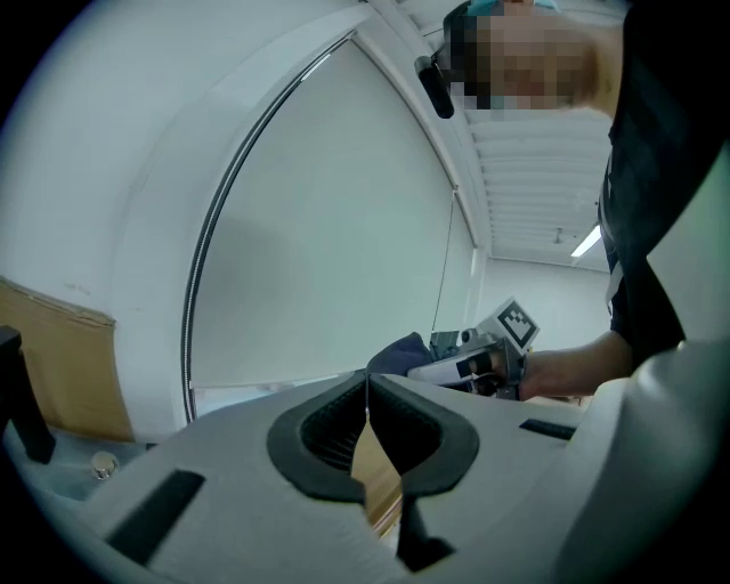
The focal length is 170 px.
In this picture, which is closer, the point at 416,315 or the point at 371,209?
the point at 371,209

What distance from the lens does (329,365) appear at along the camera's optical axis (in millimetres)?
693

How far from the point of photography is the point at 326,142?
0.563m

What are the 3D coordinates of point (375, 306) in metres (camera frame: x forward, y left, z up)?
(0.896, -0.054, -0.080)

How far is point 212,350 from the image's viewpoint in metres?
0.374

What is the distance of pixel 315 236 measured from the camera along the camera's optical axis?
0.593 m

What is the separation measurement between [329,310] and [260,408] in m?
0.616

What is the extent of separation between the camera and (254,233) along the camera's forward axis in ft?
1.437

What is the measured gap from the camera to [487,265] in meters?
3.921

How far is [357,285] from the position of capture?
78.0cm

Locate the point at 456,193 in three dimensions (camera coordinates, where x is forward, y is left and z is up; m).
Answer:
(2.098, -1.297, 1.391)

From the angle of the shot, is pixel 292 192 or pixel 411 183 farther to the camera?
pixel 411 183

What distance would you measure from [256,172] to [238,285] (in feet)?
1.116

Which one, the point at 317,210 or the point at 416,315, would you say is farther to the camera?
the point at 416,315

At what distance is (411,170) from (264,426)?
1.427 meters

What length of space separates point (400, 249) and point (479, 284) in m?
3.044

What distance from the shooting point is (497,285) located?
11.960ft

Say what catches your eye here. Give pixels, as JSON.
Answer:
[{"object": "cloth", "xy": [402, 350]}]
